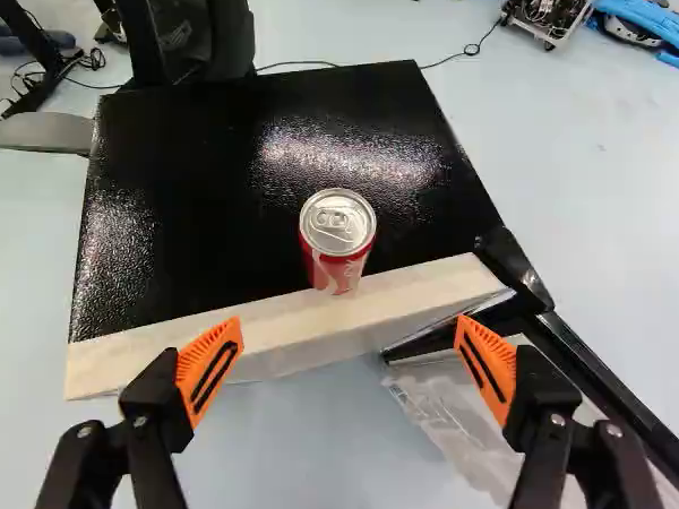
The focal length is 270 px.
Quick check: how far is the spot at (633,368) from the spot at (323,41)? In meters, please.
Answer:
2.39 m
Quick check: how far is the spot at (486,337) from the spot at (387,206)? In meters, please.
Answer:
0.21 m
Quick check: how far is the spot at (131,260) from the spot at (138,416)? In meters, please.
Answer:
0.24 m
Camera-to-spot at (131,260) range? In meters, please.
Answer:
0.29 m
